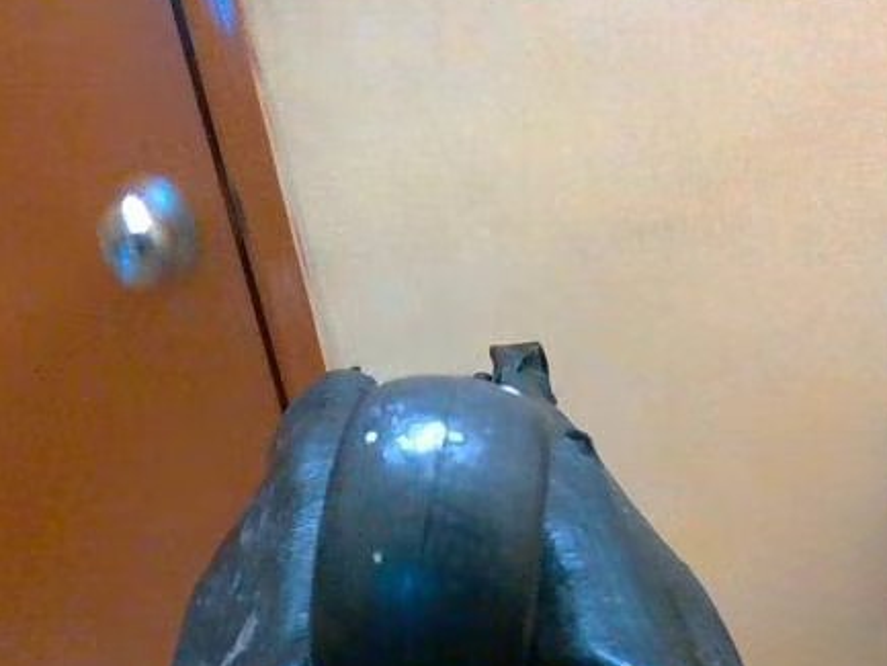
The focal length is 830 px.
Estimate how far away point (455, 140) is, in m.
0.54
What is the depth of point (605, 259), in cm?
55.2
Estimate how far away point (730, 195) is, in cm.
53.8
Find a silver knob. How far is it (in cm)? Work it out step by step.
Location: (150, 230)
Edges: (130, 185), (162, 280)
Apparent span = √((162 - 130)² + (280 - 185)²) = 100 px
Actual span ≈ 6.7 cm
Depth = focal length × actual span / apparent span = 830 × 6.7 / 100 = 55.6 cm
